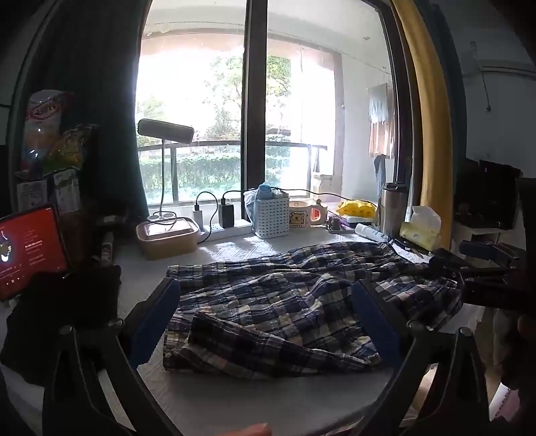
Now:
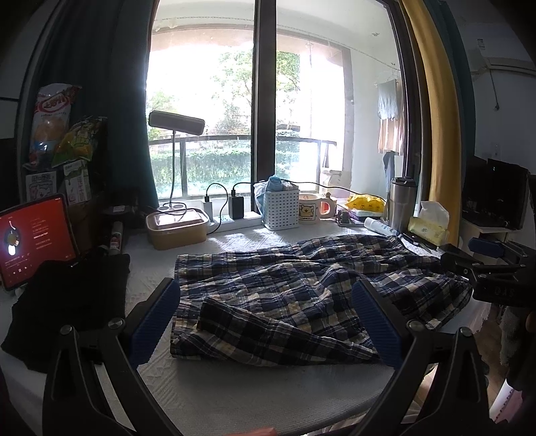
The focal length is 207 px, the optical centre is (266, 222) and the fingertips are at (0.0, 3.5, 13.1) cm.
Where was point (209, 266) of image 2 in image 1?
[199, 277]
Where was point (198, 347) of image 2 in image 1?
[190, 361]
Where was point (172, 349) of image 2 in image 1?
[165, 363]
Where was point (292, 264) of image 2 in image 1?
[283, 274]
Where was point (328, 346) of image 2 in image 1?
[319, 358]
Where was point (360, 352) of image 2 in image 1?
[351, 363]
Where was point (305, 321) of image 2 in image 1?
[296, 333]
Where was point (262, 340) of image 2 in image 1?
[254, 353]
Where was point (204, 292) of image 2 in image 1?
[195, 304]
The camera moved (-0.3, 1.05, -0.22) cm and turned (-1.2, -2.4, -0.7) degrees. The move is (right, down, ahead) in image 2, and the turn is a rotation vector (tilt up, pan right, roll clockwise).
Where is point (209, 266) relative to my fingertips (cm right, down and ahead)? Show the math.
Match in image 1: (199, 277)
Lens distortion: small
Corrected for the turn = (199, 277) rotated by (1.2, 2.4, 0.7) degrees = (208, 271)
Disparity in y = 271 - 266 = 5 px, too small to triangulate
Depth by eye ≈ 36.6 cm
Right of the camera ≈ -10.6 cm
Down from the camera ≈ 8.2 cm
Offset = (right, down, depth) - fingertips = (-10.6, 8.2, 36.6) - (0.0, 3.5, 13.1) = (-10.6, 4.7, 23.5) cm
If I closed now, would that point be between the fingertips? no
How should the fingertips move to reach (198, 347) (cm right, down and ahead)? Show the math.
Match in image 1: (190, 361)
Lens distortion: too large to triangulate
Depth by eye ≈ 17.0 cm
Right of the camera ≈ -6.8 cm
Down from the camera ≈ 12.4 cm
Offset = (right, down, depth) - fingertips = (-6.8, 12.4, 17.0) - (0.0, 3.5, 13.1) = (-6.8, 8.9, 3.9) cm
If I closed now, would that point be between the fingertips? no
